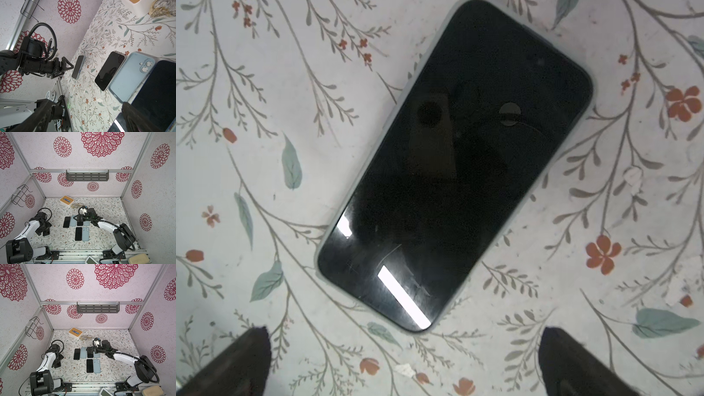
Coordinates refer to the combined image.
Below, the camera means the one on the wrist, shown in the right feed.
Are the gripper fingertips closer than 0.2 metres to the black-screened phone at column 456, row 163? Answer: Yes
